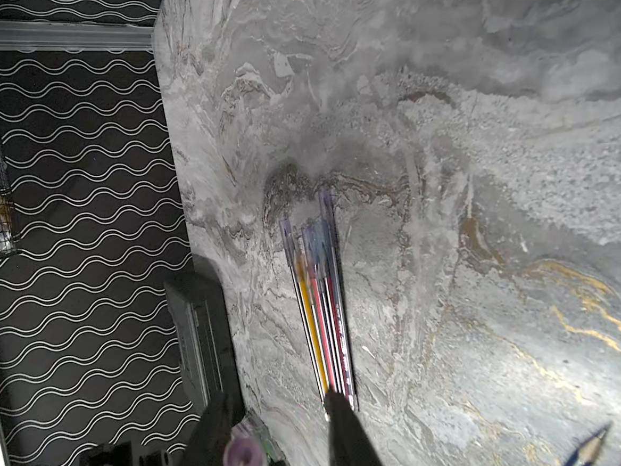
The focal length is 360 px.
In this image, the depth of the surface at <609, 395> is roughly 17.2 centimetres.
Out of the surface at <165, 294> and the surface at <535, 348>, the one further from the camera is the surface at <165, 294>.
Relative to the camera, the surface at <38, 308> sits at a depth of 63.6 centimetres.
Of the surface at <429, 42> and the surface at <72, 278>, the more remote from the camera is the surface at <72, 278>.
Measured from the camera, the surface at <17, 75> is 61.6 centimetres away.
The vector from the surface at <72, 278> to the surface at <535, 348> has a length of 74.5 centimetres.
